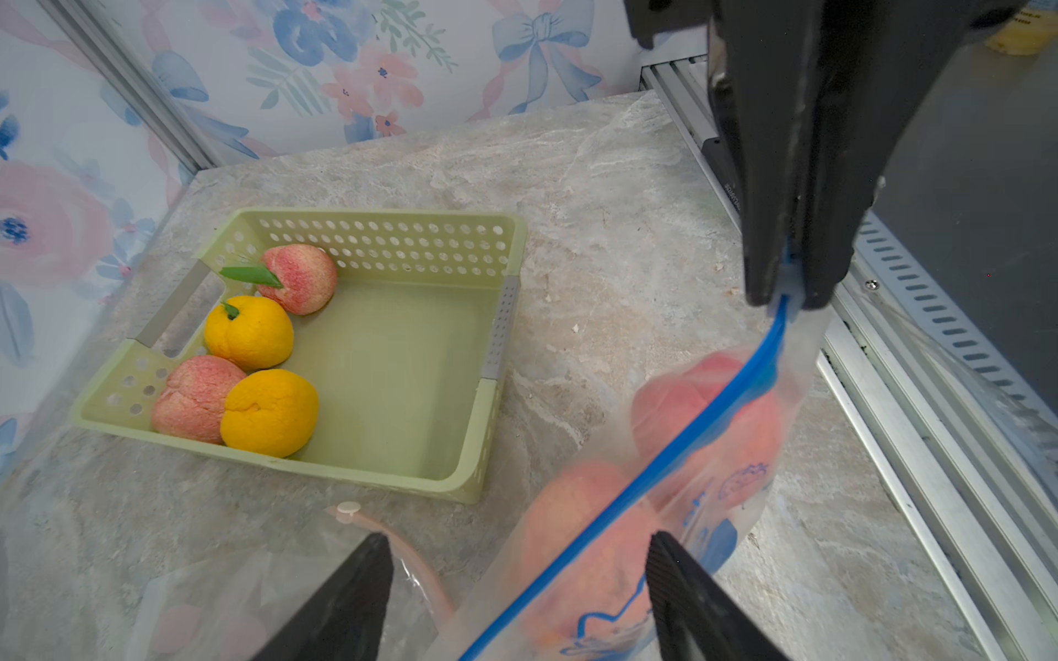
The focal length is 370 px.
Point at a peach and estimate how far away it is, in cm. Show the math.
Position in the image: (303, 267)
Edges: (293, 313), (303, 244)
Span in pixels = √((303 − 293)² + (313 − 244)²) = 70 px
True span ≈ 6.3 cm
Distance = focal length × true span / span in pixels = 370 × 6.3 / 70 = 33.3 cm
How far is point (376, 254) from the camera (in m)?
0.38
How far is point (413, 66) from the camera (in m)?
0.54
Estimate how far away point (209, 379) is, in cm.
29.2
